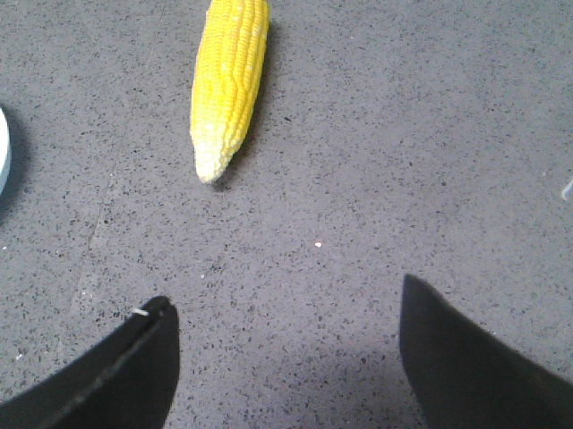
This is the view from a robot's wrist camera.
Question: What margin of depth does the spot at pixel (84,196) have over the spot at pixel (18,416), in m? Digits only.
Answer: 0.243

Question: In this picture, how far from the camera is the spot at pixel (500,290), in m? Digits only.
Answer: 0.273

Question: Distance of the spot at pixel (53,338) from the lens, in m? Digits only.
Answer: 0.257

Question: How far is the spot at pixel (84,196) to the spot at pixel (18,416), in m? Digits only.
Answer: 0.265

Question: From this vantage point, how far off is the spot at pixel (32,347), in m? Digits only.
Answer: 0.255

Question: Can you measure the spot at pixel (47,304) to the spot at pixel (230,342), in m? Digits only.
Answer: 0.114

Question: Next, the distance between the spot at pixel (32,347) and the spot at pixel (500,290). (Unit: m) Digits only.
Answer: 0.279

